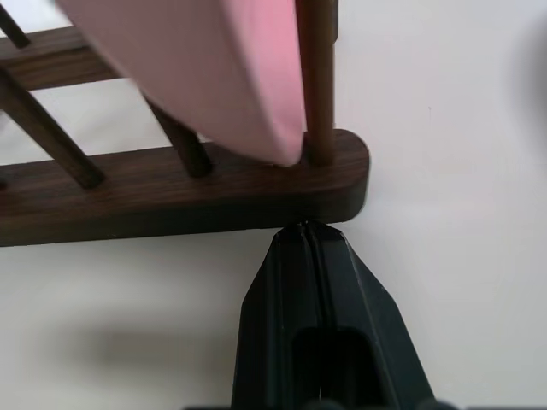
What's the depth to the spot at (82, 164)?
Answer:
0.097 m
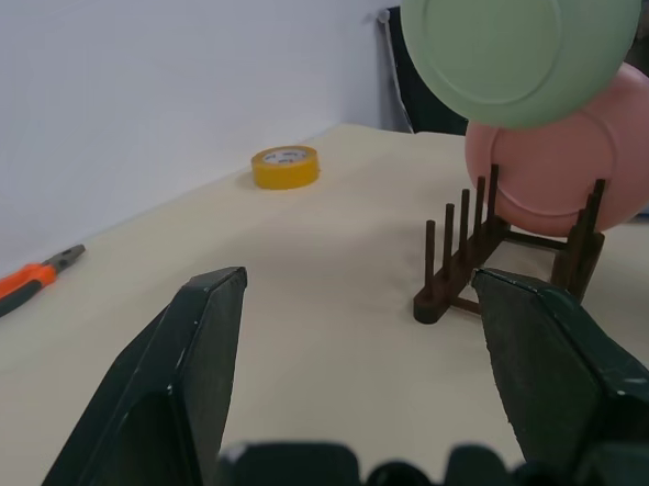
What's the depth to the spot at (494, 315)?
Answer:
0.094 m
